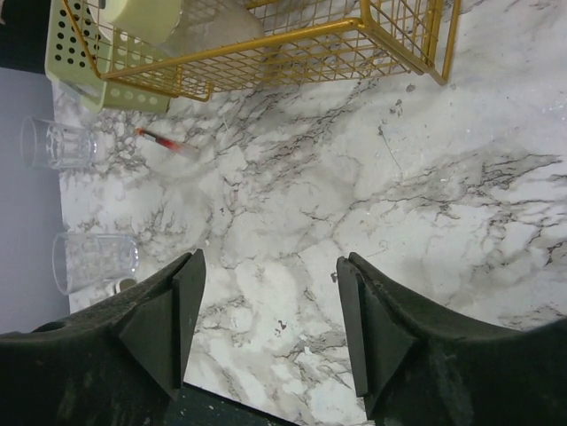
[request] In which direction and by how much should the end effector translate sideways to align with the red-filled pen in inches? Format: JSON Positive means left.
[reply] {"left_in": 4.2}
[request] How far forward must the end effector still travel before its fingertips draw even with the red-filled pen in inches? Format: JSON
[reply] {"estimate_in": 9.4}
